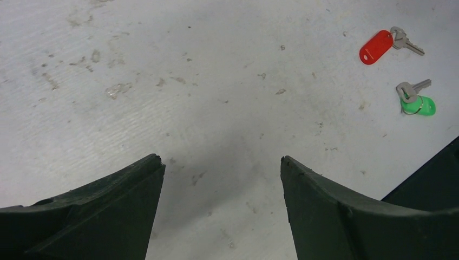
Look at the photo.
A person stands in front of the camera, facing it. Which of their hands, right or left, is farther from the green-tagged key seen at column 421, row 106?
Right.
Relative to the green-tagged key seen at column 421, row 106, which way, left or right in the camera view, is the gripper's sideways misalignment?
Left.
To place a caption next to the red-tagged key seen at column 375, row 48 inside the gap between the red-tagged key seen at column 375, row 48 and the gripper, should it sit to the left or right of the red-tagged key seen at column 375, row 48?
Left.
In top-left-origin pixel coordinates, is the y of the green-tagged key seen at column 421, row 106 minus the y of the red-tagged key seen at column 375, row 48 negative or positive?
Positive.
